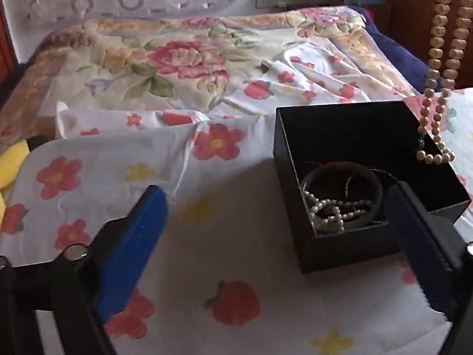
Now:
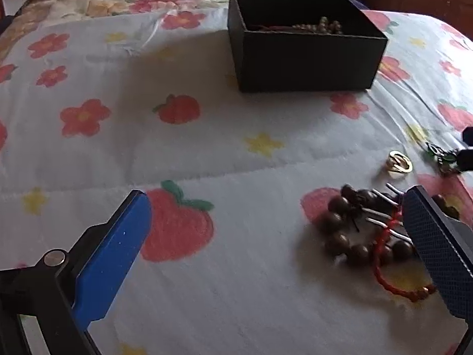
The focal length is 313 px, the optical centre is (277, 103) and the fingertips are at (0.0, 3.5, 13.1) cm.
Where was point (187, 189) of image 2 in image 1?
out of view
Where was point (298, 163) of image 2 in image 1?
out of view
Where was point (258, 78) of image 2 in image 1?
[320, 262]
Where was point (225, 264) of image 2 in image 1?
out of view
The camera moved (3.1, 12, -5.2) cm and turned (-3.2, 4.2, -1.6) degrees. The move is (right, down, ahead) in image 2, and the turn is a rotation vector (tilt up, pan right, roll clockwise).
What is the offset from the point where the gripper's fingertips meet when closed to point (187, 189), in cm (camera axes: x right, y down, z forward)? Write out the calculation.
Same point in image 1: out of view, so can't triangulate
Estimated depth ≈ 18.1 cm
Right of the camera ≈ -5.6 cm
Down from the camera ≈ 5.3 cm
From the fingertips = (right, down, depth) - fingertips = (-5.6, 5.3, 18.1) - (0.0, 3.5, 13.1) = (-5.6, 1.8, 5.0) cm
Between the fingers? no
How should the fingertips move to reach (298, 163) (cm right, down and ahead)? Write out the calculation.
Same point in image 1: out of view, so can't triangulate
Estimated depth ≈ 21.1 cm
Right of the camera = (x - centre x) * depth / focal length = (298 - 277) * 21.1 / 313 = 1.4 cm
Down from the camera = (y - centre y) * depth / focal length = (163 - 103) * 21.1 / 313 = 4.0 cm
From the fingertips = (right, down, depth) - fingertips = (1.4, 4.0, 21.1) - (0.0, 3.5, 13.1) = (1.4, 0.5, 8.0) cm
Between the fingers? no
